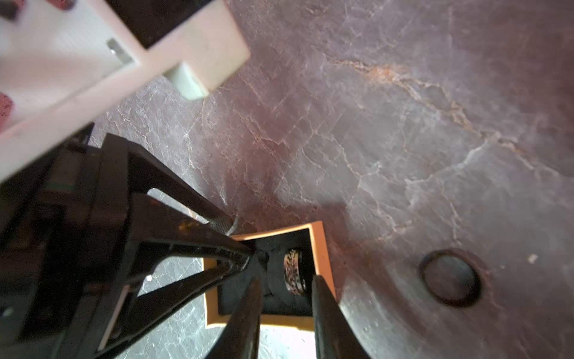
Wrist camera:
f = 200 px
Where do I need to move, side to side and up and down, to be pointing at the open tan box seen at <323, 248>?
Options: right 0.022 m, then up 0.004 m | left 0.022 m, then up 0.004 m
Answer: right 0.022 m, then up 0.004 m
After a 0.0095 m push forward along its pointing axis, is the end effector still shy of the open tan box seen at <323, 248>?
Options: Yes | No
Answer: Yes
